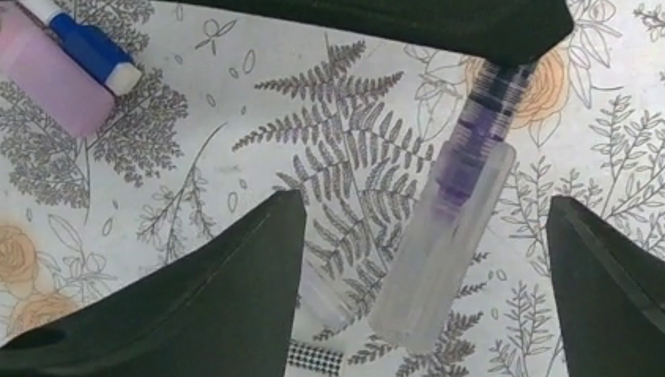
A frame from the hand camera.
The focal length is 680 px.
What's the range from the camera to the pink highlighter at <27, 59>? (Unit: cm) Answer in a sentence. It's about 28.7 centimetres away.
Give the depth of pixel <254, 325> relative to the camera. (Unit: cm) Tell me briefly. Looks like 11.1 centimetres.
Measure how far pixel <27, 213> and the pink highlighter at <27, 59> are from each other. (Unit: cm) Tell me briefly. approx 7.4 centimetres
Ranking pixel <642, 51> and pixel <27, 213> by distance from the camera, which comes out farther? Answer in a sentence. Pixel <27, 213> is further.
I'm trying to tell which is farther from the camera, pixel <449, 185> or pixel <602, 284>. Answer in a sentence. Pixel <449, 185> is deeper.
